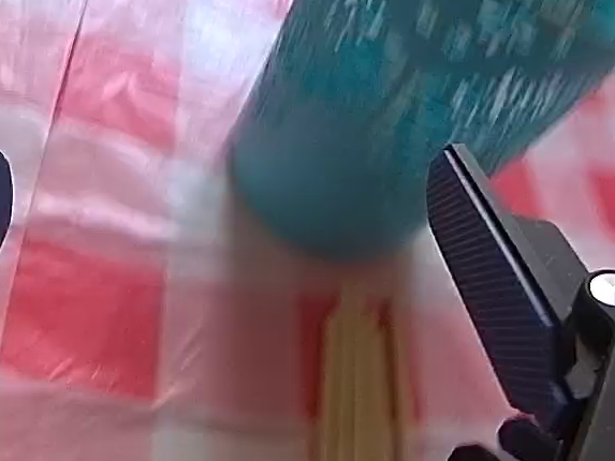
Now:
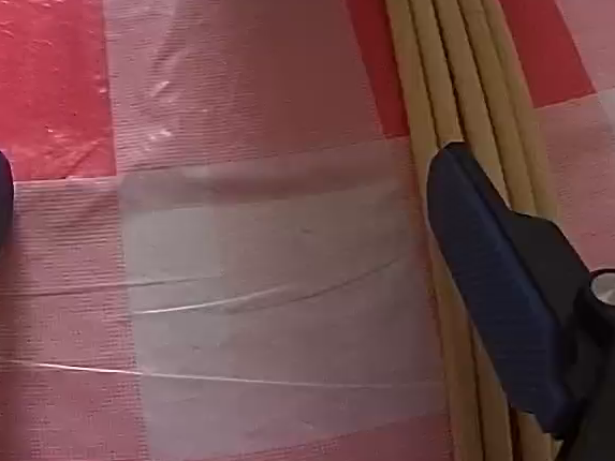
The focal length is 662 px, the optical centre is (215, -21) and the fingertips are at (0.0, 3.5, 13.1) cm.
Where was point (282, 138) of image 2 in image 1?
[248, 404]
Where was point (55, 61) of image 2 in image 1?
[126, 328]
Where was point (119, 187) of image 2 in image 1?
[154, 411]
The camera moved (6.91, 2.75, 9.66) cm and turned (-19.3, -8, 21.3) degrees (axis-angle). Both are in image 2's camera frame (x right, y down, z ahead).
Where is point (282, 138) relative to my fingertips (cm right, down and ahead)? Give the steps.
Same point in image 1: (248, 404)
Lens distortion: too large to triangulate
Estimated depth ≈ 13.3 cm
Right of the camera = (x − centre x) × depth ÷ focal length = (282 − 215) × 13.3 ÷ 662 = 1.3 cm
Down from the camera = (y − centre y) × depth ÷ focal length = (138 − (-21)) × 13.3 ÷ 662 = 3.2 cm
Offset = (right, down, depth) − fingertips = (1.3, 3.2, 13.3) − (0.0, 3.5, 13.1) = (1.3, -0.3, 0.2) cm
Between the fingers? yes
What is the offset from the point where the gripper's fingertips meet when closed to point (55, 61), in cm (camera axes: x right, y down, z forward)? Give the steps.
Same point in image 1: (126, 328)
Lens distortion: significant, but it mostly cancels in the depth
Corrected for the turn = (126, 328) rotated by (19.3, 8, -21.3) degrees = (302, 74)
Disparity in x = 302 − 55 = 247 px
Pixels from centre = 302 − 215 = 87 px
Depth = (focal length × move right − pixels from centre × move ahead) ÷ disparity = (662 × 6.91 − 87 × 9.66) ÷ 247 = (4574.42 − 840.42) ÷ 247 = 3734 ÷ 247 = 15.1 cm
Right of the camera ≈ -3.8 cm
Down from the camera ≈ 1.9 cm
Offset = (right, down, depth) − fingertips = (-3.8, 1.9, 15.1) − (0.0, 3.5, 13.1) = (-3.8, -1.6, 2.0) cm
Between the fingers? no
